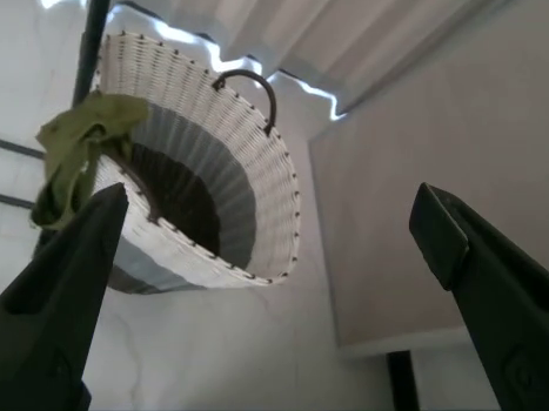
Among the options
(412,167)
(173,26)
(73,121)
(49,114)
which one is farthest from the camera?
(173,26)

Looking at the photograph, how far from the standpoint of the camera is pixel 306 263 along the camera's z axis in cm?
124.6

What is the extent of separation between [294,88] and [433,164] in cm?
74.0

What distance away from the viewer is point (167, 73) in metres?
0.744

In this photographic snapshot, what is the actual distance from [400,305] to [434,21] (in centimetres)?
102.7

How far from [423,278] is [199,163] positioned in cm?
64.6

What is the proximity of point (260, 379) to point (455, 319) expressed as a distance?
0.507 meters

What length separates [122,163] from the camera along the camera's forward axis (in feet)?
1.748

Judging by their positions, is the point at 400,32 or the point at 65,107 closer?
the point at 65,107

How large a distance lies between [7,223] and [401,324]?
39.82 inches

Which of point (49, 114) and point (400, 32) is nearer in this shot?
point (49, 114)

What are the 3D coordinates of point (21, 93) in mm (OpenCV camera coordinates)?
(-684, -304, 962)

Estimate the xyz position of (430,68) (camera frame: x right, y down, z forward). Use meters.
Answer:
(0.463, -0.409, 1.169)

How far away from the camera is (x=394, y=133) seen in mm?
1213

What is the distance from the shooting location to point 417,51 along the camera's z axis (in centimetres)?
150.3

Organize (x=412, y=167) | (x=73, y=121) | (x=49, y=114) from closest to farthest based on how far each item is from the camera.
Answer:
(x=73, y=121) → (x=49, y=114) → (x=412, y=167)

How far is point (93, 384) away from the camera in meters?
0.795

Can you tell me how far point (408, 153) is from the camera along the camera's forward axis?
115.4cm

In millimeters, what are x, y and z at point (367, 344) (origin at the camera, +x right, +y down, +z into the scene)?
(258, 393, 1090)

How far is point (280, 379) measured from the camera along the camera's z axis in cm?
103.7

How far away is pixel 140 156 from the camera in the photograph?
3.018 feet

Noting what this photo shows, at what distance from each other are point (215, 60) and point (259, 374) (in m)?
1.093
